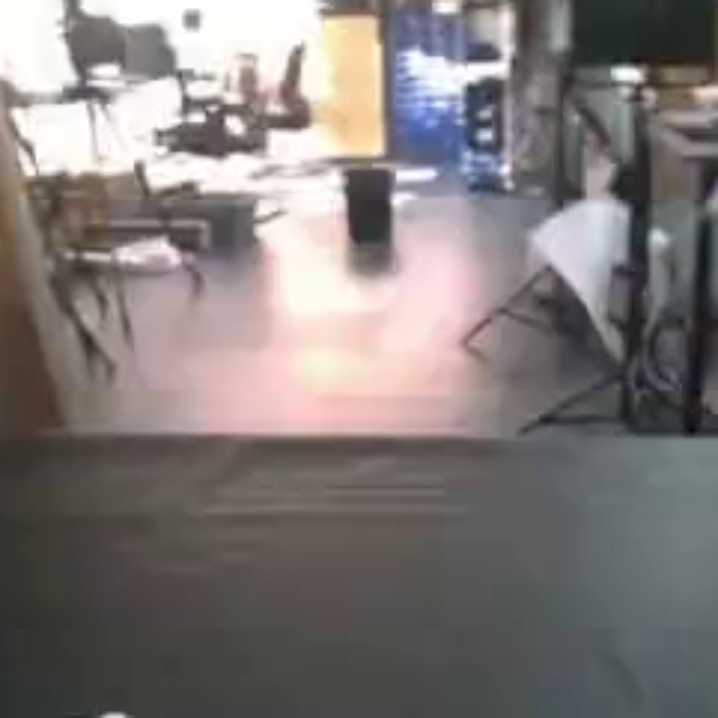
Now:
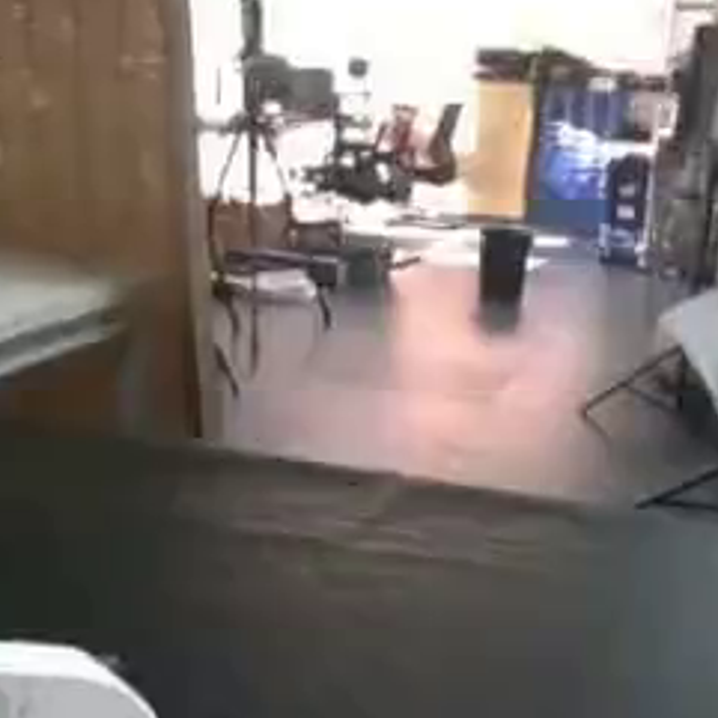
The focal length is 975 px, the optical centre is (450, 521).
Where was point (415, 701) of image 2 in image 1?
[257, 652]
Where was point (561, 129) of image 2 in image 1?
[412, 59]
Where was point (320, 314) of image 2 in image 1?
[189, 280]
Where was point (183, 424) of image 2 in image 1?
[36, 415]
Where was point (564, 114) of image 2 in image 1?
[413, 43]
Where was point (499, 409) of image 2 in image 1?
[382, 352]
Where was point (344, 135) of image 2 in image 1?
[188, 91]
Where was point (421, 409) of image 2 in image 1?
[305, 364]
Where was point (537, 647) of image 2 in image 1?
[378, 581]
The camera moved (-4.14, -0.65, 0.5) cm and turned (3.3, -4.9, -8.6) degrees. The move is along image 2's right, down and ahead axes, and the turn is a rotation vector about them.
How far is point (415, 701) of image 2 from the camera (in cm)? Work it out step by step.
Same point in image 1: (257, 652)
Lens distortion: small
Corrected for the turn = (257, 652) rotated by (-3.3, 4.9, 8.6) degrees = (319, 683)
Shift in x = 319 − 415 = -96 px
Pixels from centre = 319 − 450 = -131 px
Depth = (focal length × move right − pixels from centre × move ahead) / shift = (975 × (-4.14) − (-131) × 0.5) / (-96) = (-4036.5 − (-65.5)) / (-96) = -3971 / (-96) = 41.4 cm
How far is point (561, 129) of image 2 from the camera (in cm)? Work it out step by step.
Same point in image 1: (412, 59)
Lens distortion: small
Corrected for the turn = (412, 59) rotated by (-3.3, 4.9, 8.6) degrees = (559, 130)
Shift in x = 559 − 561 = -2 px, too small to triangulate
Depth by eye ≈ 644.9 cm
